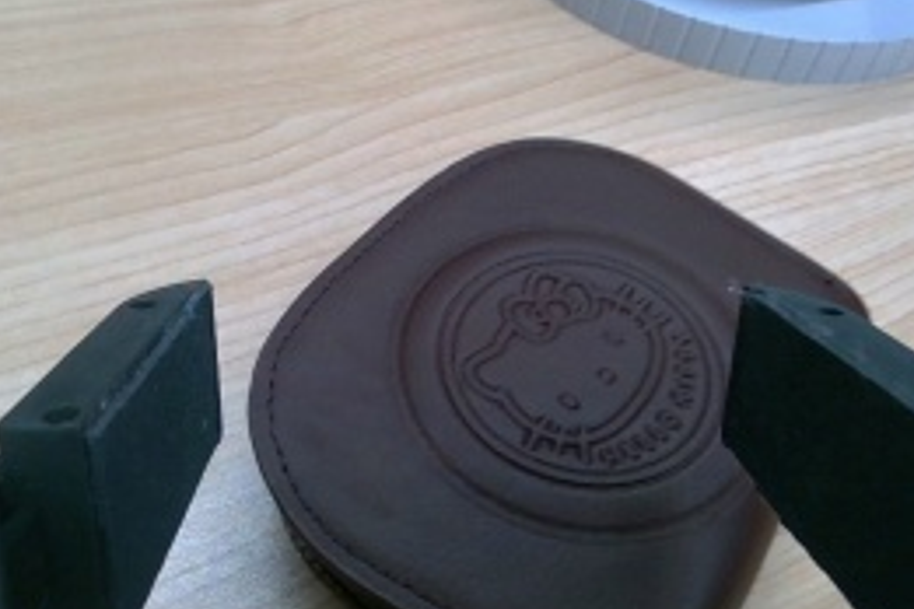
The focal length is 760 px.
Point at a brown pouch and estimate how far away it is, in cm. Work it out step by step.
Pixel: (509, 484)
Edge pixels: (302, 297), (768, 540)
Apparent size = sqrt((768 - 302)^2 + (540 - 297)^2) = 526 px
Physical size ≈ 8.5 cm
Distance from the camera = focal length * physical size / apparent size = 760 * 8.5 / 526 = 12.3 cm
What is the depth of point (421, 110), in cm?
21.9
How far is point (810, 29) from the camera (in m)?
0.237
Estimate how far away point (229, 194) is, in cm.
19.2
